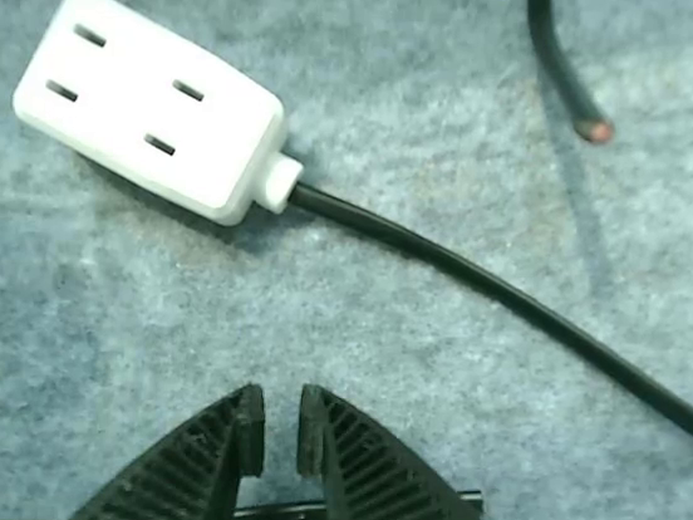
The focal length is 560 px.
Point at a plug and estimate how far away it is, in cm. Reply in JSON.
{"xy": [147, 103], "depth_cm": 11.1}
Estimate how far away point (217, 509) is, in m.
0.093
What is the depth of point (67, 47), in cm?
11.2
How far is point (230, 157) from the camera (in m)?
0.112
